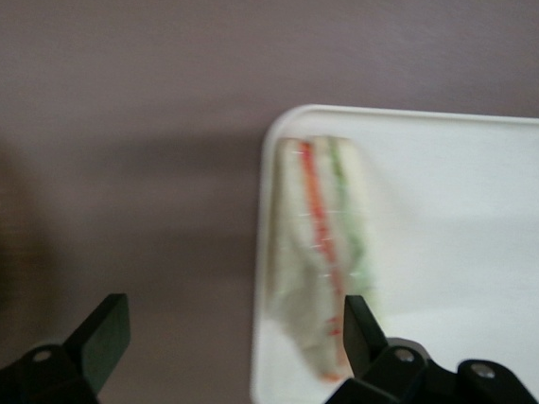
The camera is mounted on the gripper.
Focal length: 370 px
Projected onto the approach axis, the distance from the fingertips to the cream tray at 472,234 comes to 0.101 m.
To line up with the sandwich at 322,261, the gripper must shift right.
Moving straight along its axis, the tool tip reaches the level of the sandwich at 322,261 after 0.098 m.
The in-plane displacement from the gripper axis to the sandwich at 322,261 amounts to 0.053 m right and 0.022 m down.
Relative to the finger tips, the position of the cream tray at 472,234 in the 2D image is higher.
